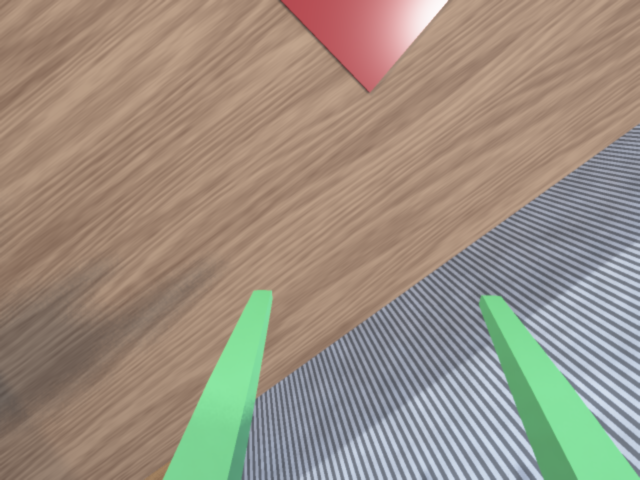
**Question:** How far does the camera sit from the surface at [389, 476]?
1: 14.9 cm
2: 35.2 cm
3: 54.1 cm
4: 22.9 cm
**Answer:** 3

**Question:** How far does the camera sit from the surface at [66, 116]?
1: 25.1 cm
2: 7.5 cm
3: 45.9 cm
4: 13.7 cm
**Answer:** 1

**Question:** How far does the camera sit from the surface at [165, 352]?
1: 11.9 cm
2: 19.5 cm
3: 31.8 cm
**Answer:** 3

